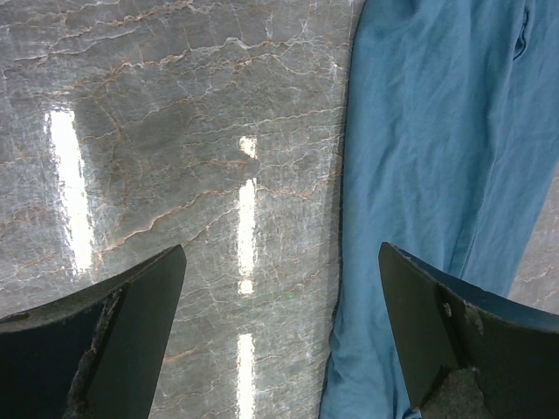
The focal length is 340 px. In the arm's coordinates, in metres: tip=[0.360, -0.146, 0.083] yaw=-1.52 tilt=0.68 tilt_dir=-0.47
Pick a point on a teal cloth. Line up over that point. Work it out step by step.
Teal cloth: at (451, 154)
Spot straight below the gripper: (237, 208)
Error right in the image ≈ 0.167 m
Error up in the image ≈ 0.025 m
Image right, in the arm's axes = (cos(yaw), sin(yaw)) = (cos(-1.52), sin(-1.52)) = (0.051, -0.999)
Image up, in the arm's axes = (-sin(yaw), cos(yaw)) = (0.999, 0.051)
Move = error right × image right + error up × image up = 0.167 × (0.051, -0.999) + 0.025 × (0.999, 0.051) = (0.033, -0.166) m
Goal = tip + move = (0.360, -0.146) + (0.033, -0.166) = (0.393, -0.312) m
Distance to move = √(0.033² + (-0.166)²) = 0.169 m
Lined up to begin with (within 0.02 m)? 0.169 ≥ 0.02, so no
